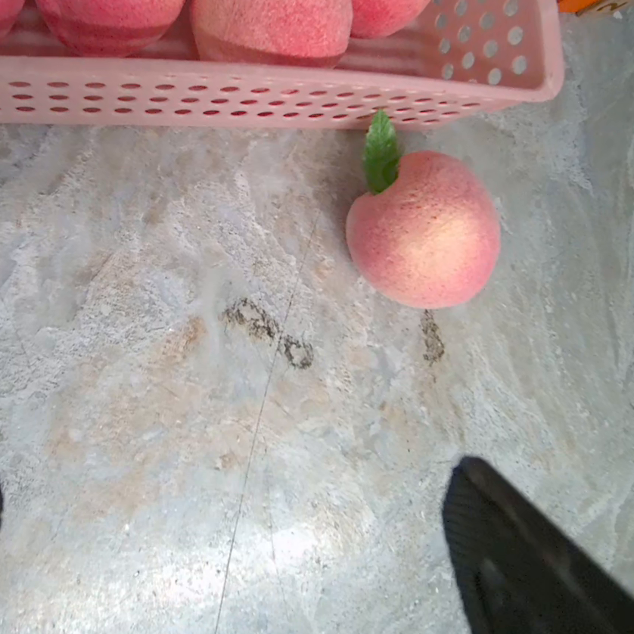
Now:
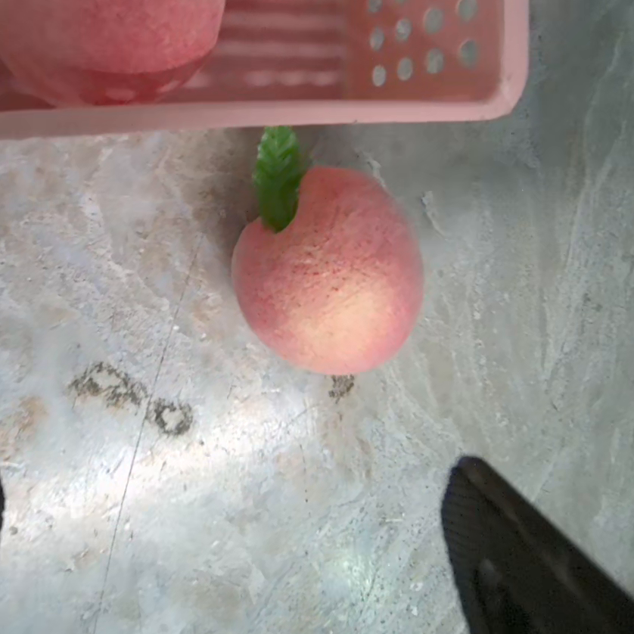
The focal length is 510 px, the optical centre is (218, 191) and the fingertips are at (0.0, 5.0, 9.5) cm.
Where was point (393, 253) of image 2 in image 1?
[475, 197]
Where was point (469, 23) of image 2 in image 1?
[518, 45]
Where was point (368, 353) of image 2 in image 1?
[461, 274]
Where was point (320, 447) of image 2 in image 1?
[418, 403]
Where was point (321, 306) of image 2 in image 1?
[423, 231]
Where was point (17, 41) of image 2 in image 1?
[234, 41]
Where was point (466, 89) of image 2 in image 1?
[520, 84]
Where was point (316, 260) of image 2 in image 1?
[418, 198]
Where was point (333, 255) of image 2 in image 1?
[430, 194]
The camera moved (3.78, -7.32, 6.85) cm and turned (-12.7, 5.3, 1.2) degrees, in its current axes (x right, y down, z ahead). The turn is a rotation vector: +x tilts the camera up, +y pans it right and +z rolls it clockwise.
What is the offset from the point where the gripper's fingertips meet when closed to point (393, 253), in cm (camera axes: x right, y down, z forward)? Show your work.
Same point in image 1: (475, 197)
Lens distortion: small
With the camera's turn undone = (475, 197) rotated by (12.7, -5.3, -1.2) degrees = (422, 80)
Disparity in y = 80 − 253 = -173 px
Pixels from centre = 80 − 191 = -111 px
Depth = (focal length × move down − pixels from centre × move ahead) ÷ disparity = (510 × (-7.32) − (-111) × 6.85) ÷ (-173) = (-3733.2 − (-760.35)) ÷ (-173) = -2972.85 ÷ (-173) = 17.2 cm
Right of the camera = (x − centre x) × depth ÷ focal length = (393 − 218) × 17.2 ÷ 510 = 5.9 cm
Down from the camera = (y − centre y) × depth ÷ focal length = (253 − 191) × 17.2 ÷ 510 = 2.1 cm
Offset = (right, down, depth) − fingertips = (5.9, 2.1, 17.2) − (0.0, 5.0, 9.5) = (5.9, -2.9, 7.7) cm
Between the fingers? no
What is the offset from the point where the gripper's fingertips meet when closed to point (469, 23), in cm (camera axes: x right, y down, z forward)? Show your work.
Same point in image 1: (518, 45)
Lens distortion: small
With the camera's turn undone = (518, 45) rotated by (12.7, -5.3, -1.2) degrees = (477, -83)
Disparity in y = -83 − 23 = -106 px
Pixels from centre = -83 − 191 = -274 px
Depth = (focal length × move down − pixels from centre × move ahead) ÷ disparity = (510 × (-7.32) − (-274) × 6.85) ÷ (-106) = (-3733.2 − (-1876.9)) ÷ (-106) = -1856.3 ÷ (-106) = 17.5 cm
Right of the camera ≈ 8.6 cm
Down from the camera ≈ -5.4 cm
Offset = (right, down, depth) − fingertips = (8.6, -5.4, 17.5) − (0.0, 5.0, 9.5) = (8.6, -10.4, 8.0) cm
Between the fingers? no
